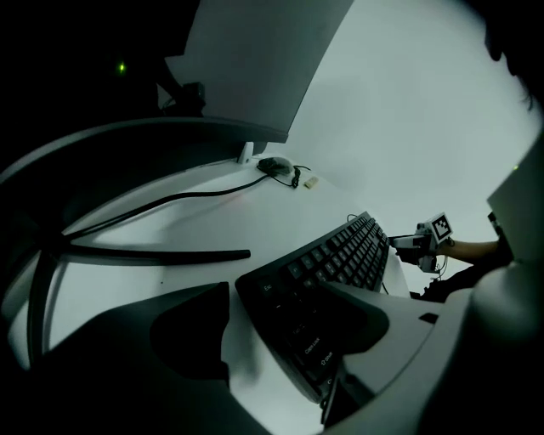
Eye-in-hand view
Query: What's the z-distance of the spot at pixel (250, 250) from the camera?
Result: 151 mm
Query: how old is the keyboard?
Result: can't tell its age just from a photo.
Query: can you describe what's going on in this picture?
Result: it's a dim, wide-angle view of a white desk with a black keyboard, a monitor on a dark stand and a mouse near the back. dark gripper parts stick in from the bottom, and on the right there's an arm next to a device with a black and white square marker on it.
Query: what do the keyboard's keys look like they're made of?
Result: plastic, by the look of it
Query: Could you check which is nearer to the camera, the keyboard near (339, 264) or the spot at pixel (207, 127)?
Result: the spot at pixel (207, 127)
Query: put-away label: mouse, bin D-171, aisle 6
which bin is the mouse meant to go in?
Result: bin D-171
